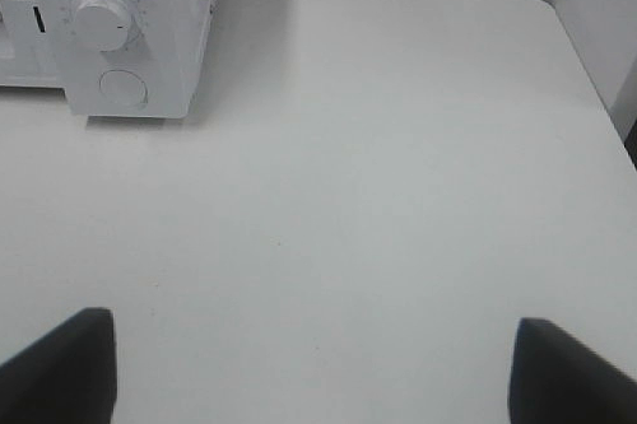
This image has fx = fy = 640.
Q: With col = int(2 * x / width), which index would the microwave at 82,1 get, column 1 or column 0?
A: column 0
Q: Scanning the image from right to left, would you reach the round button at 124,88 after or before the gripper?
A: after
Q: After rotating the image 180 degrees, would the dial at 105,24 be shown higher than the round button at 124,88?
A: no
